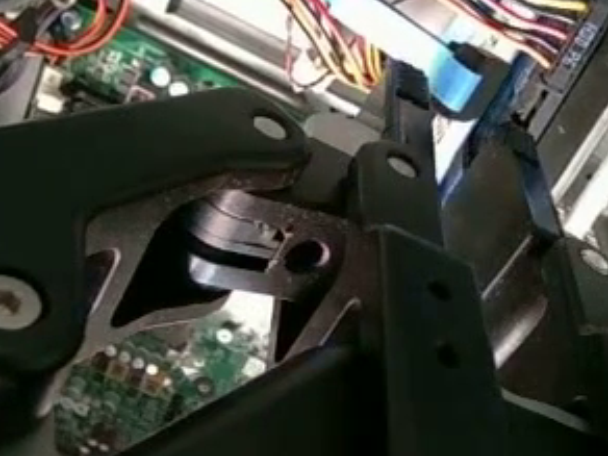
[request] What is the distance between the camera and the spot at (146, 23), in inches? No need to be exact. Number only.
[reply] 14
[request] In this picture, how far from the camera is the spot at (363, 348), in inches? No need to be exact. Number only.
[reply] 3
[request] The spot at (569, 250) or the spot at (105, 298): which one is farther away from the camera?
[reply] spot at (569, 250)
[request] Can you tell me whether the spot at (284, 40) or the spot at (38, 319) is closer to the camera?
[reply] spot at (38, 319)
[request] Quick one: depth of the spot at (411, 400), in inches? No need to be exact. Number only.
[reply] 3
